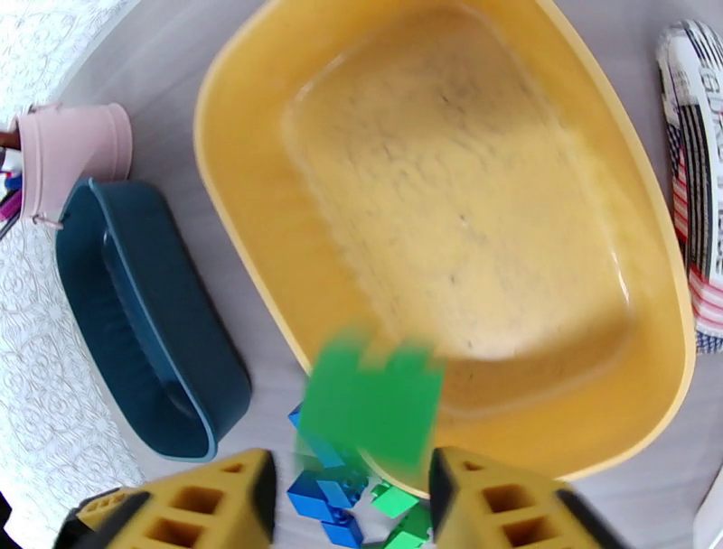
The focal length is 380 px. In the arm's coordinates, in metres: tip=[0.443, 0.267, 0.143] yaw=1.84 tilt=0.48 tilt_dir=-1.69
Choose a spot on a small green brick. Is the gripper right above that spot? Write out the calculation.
Small green brick: pixel (395, 502)
Going straight down, the gripper lands at: (463, 309)
Offset right in the image ≈ -0.018 m
Offset up in the image ≈ -0.118 m
Image right, in the arm's axes = (cos(yaw), sin(yaw)) = (cos(1.84), sin(1.84)) = (-0.266, 0.964)
Image up, in the arm's axes = (-sin(yaw), cos(yaw)) = (-0.964, -0.266)
Move = offset right × image right + offset up × image up = -0.018 × (-0.266, 0.964) + (-0.118) × (-0.964, -0.266) = (0.119, 0.014) m
Goal = tip + move = (0.443, 0.267) + (0.119, 0.014) = (0.562, 0.281) m
Length of the move = √(0.119² + 0.014²) = 0.120 m
Lined up (within 0.02 m)? 0.120 ≥ 0.02, so no
